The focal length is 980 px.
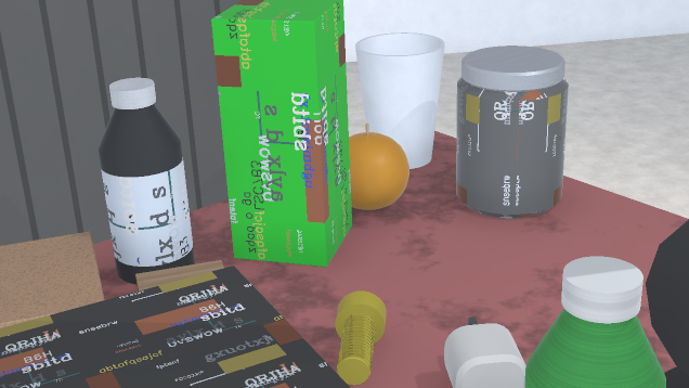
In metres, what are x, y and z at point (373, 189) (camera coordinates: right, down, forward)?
(0.022, -0.004, 0.770)

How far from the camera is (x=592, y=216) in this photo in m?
0.775

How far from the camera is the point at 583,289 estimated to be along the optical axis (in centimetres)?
36.9

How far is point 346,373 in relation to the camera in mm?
563

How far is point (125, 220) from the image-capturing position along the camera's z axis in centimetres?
68.1

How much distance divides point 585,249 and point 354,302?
0.690 ft

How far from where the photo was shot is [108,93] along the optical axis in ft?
3.311

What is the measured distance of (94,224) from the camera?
3.420 ft

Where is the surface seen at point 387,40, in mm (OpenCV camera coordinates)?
(39, -139, 895)

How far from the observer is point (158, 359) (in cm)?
49.3

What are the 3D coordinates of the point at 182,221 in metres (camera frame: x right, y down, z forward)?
(-0.115, 0.020, 0.697)

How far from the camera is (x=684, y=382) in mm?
507

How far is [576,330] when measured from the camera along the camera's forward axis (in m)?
0.378
